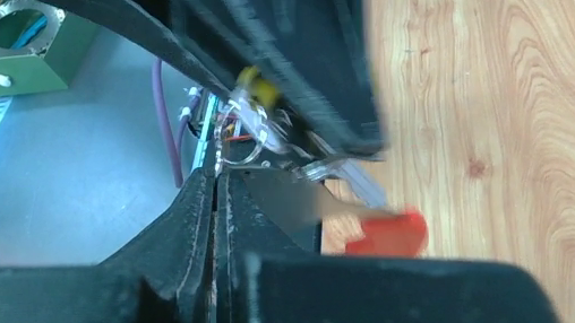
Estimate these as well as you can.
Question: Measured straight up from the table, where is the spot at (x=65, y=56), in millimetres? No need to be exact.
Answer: 33 mm

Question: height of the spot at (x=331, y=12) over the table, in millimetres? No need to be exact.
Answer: 262 mm

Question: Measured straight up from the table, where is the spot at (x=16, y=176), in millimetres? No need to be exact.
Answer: 0 mm

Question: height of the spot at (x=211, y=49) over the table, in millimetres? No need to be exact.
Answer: 269 mm

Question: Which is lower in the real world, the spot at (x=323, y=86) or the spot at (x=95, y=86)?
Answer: the spot at (x=95, y=86)

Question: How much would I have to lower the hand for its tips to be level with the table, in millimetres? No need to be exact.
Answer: 241 mm

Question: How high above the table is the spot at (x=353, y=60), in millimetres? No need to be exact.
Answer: 257 mm

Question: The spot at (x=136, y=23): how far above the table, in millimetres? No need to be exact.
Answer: 278 mm

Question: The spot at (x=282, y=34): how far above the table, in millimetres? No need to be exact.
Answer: 273 mm

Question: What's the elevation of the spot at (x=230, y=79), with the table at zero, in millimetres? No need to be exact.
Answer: 262 mm

